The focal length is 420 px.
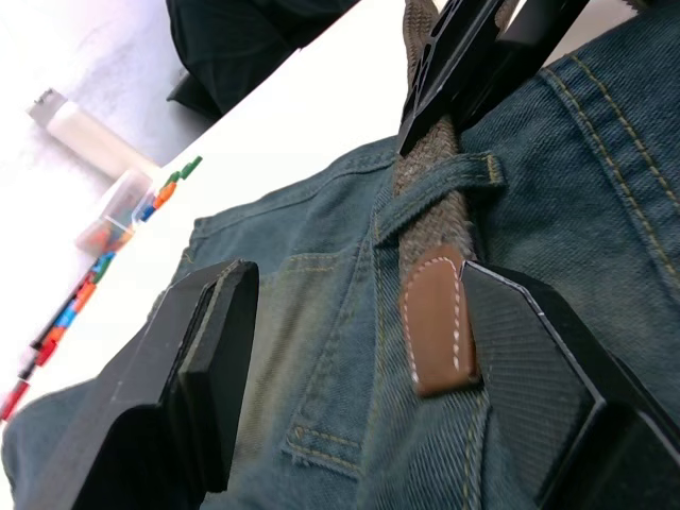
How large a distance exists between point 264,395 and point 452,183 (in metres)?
0.123

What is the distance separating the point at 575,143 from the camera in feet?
0.398

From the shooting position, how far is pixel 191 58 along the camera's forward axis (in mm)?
841

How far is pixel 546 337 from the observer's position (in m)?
0.065

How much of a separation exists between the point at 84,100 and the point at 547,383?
990 millimetres

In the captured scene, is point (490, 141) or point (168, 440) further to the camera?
point (490, 141)

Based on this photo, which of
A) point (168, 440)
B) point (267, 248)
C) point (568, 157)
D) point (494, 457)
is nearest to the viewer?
point (168, 440)

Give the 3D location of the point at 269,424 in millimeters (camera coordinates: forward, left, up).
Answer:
(171, 28, -69)

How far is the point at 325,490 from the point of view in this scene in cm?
13.0

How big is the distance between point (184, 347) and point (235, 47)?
34.06 inches

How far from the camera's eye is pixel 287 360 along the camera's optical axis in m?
0.190

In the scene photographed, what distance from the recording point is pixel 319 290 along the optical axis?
207 mm

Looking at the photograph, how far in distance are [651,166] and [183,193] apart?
24.33 inches

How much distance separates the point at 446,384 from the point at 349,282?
0.310ft

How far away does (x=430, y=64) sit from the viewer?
14.9cm

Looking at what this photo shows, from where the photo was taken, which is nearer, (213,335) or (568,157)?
(213,335)

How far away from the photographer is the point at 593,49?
12.8cm

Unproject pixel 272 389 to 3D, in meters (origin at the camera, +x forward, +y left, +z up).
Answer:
(0.185, 0.029, -0.059)

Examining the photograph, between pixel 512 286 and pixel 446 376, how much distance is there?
35mm

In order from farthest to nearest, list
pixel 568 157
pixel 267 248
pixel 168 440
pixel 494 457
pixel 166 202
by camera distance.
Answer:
pixel 166 202, pixel 267 248, pixel 568 157, pixel 494 457, pixel 168 440

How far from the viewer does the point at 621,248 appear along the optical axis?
103 millimetres

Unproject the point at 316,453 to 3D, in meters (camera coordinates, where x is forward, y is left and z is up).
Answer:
(0.143, 0.008, -0.068)

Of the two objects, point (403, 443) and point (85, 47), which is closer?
point (403, 443)
